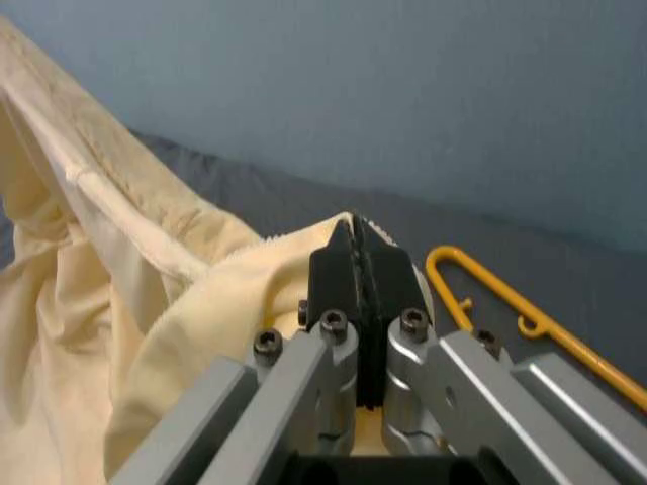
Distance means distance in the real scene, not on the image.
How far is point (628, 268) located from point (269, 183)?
48.5 centimetres

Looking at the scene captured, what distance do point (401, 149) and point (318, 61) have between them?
16.5 cm

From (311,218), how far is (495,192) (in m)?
0.26

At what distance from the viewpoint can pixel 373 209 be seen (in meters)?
0.48

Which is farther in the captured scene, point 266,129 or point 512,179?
point 266,129

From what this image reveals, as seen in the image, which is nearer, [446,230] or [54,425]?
[54,425]

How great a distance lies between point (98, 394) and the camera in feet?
0.97

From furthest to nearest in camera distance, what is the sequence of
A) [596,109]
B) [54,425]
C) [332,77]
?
[332,77] > [596,109] > [54,425]

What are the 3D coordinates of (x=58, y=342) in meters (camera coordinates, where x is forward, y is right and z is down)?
(0.315, -0.255, 0.071)

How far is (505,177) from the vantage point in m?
0.44

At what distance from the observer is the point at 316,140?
0.57 meters

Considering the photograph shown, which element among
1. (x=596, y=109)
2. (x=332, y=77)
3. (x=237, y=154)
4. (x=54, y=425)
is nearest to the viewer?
(x=54, y=425)

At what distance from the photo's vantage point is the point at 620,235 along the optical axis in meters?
0.40

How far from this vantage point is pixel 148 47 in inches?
27.20

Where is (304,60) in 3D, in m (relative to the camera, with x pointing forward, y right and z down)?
(0.524, -0.026, -0.222)

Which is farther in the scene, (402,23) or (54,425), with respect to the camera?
(402,23)

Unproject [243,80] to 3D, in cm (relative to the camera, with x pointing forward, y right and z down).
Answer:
(59.9, -14.2, -22.6)

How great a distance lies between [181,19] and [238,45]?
0.14 metres

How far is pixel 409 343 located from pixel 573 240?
43.0cm

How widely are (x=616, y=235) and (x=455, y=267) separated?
8.47 inches

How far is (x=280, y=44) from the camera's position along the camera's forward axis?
1.756ft

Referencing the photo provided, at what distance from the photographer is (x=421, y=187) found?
50.5 cm

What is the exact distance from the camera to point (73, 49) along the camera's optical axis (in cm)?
82.8
